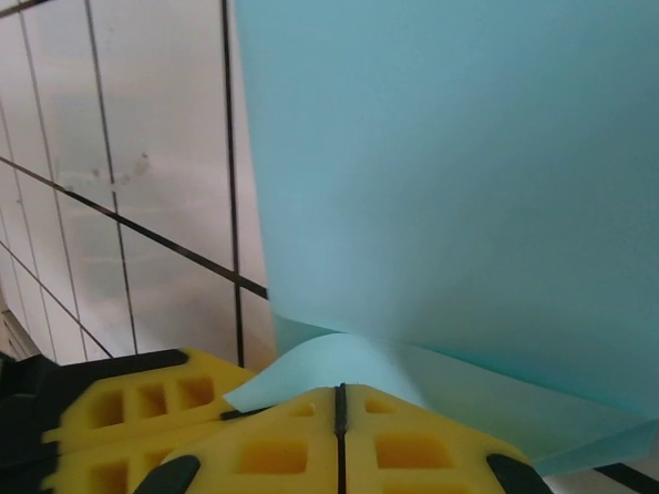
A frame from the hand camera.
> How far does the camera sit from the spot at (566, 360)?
That's 3 inches.
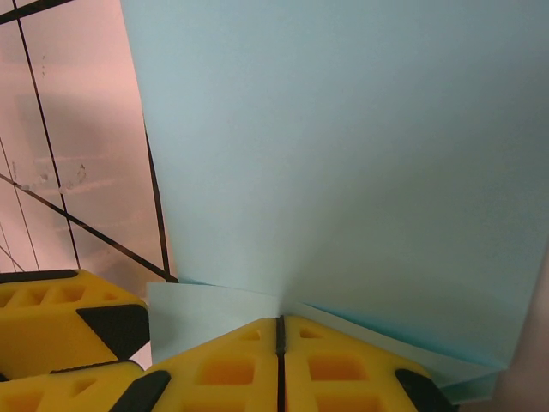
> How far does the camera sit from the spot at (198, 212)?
That's 4 inches.
